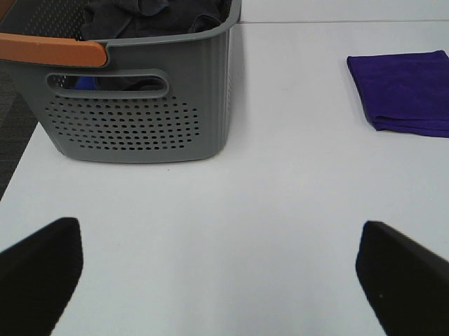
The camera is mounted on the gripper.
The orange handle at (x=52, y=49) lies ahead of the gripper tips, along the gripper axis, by 225 mm.
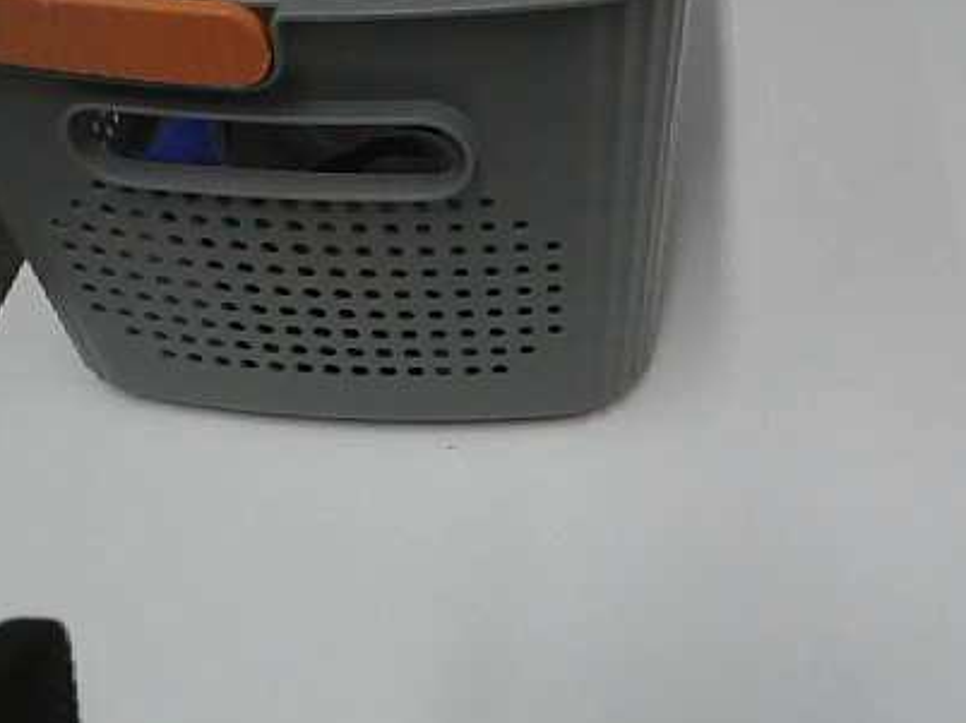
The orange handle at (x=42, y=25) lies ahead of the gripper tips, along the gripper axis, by 238 mm.
